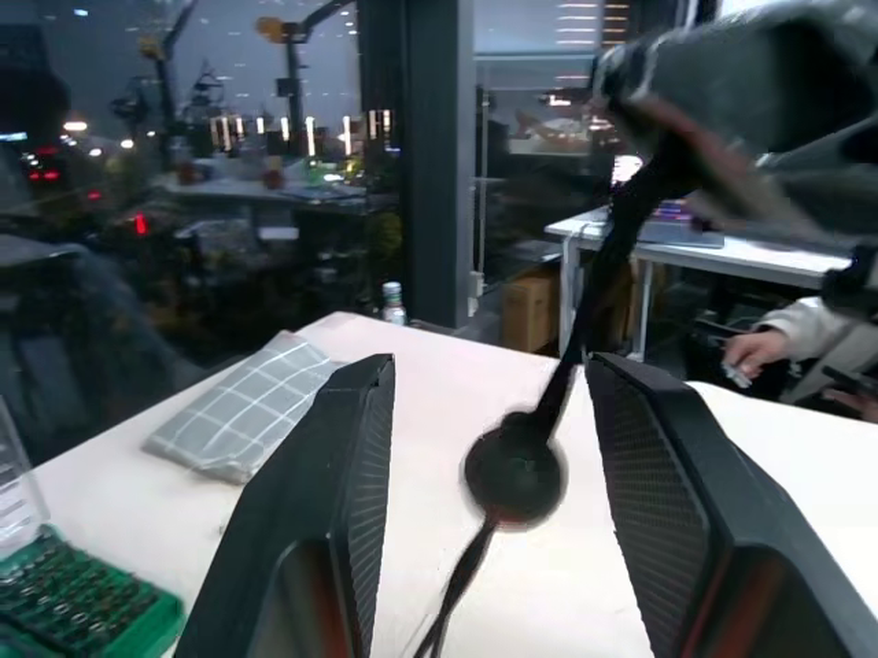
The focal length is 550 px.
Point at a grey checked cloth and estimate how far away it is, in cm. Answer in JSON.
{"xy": [229, 431], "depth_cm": 52.2}
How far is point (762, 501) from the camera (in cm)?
6.3
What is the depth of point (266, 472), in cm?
6.8
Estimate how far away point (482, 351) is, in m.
0.765
